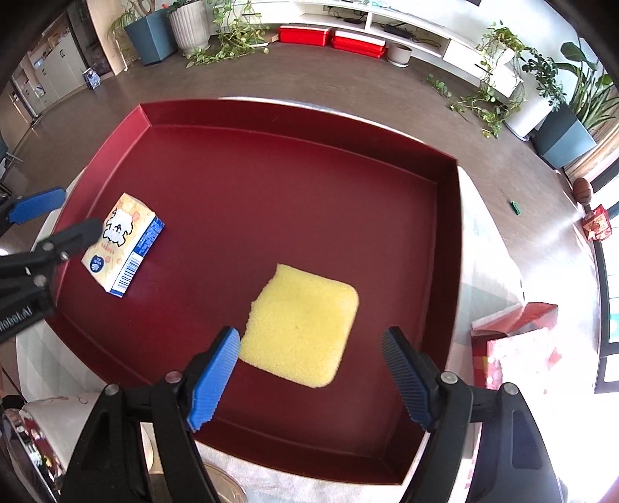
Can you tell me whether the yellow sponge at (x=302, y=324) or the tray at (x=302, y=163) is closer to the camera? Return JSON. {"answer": "yellow sponge"}
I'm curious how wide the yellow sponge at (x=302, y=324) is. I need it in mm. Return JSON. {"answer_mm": 60}
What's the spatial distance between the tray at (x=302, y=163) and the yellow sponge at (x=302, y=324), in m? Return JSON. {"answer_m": 0.142}
